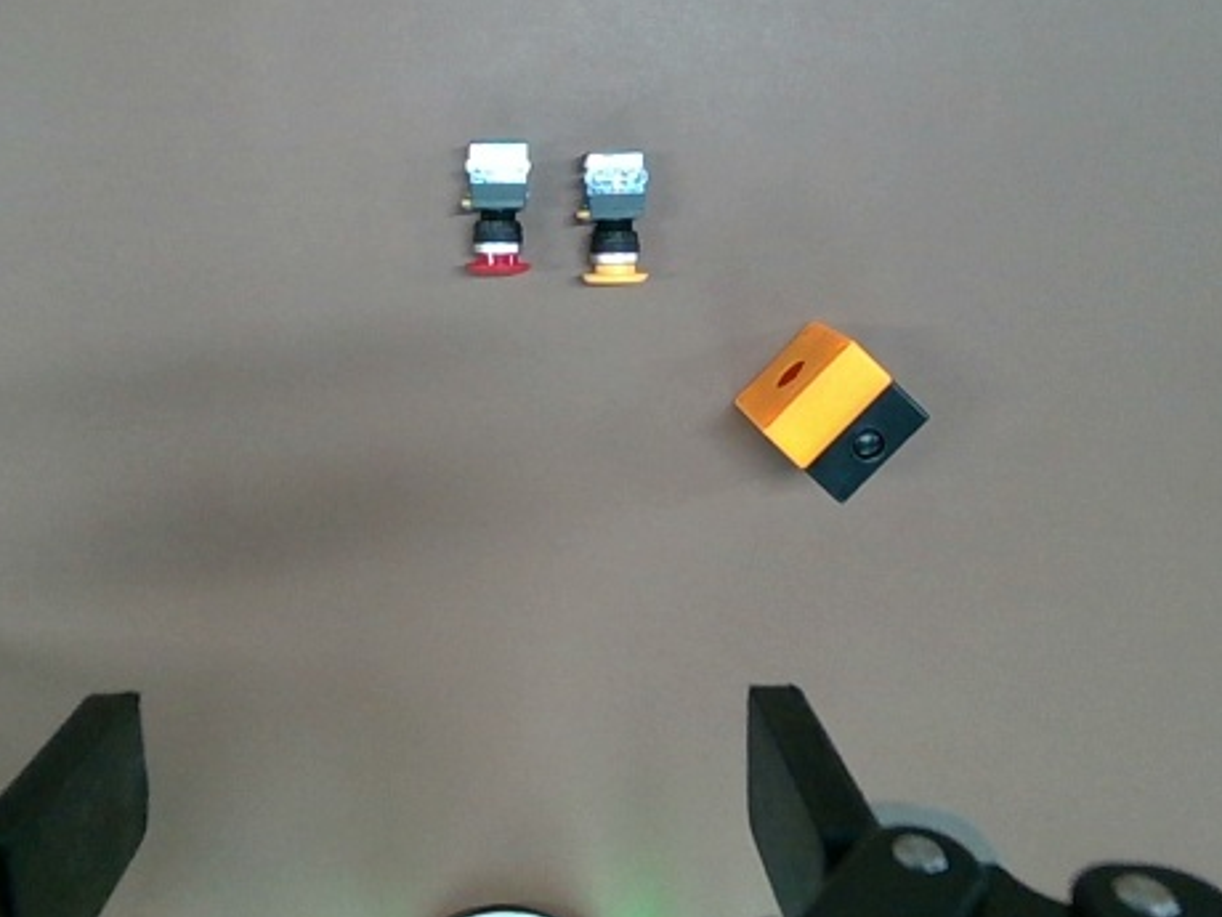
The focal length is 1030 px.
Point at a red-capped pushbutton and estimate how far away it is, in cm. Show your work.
Pixel: (498, 205)
Endpoints: (494, 275), (497, 142)
Apparent size = √((497 - 494)² + (275 - 142)²) = 133 px
Real size ≈ 7.7 cm
Depth = focal length · real size / apparent size = 1030 · 7.7 / 133 = 59.6 cm
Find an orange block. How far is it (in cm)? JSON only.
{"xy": [827, 410], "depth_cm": 57.2}
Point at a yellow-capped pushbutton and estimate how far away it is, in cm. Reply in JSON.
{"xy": [612, 216], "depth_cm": 59.9}
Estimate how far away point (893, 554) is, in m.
0.670
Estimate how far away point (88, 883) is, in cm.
13.1
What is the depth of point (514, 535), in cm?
66.2
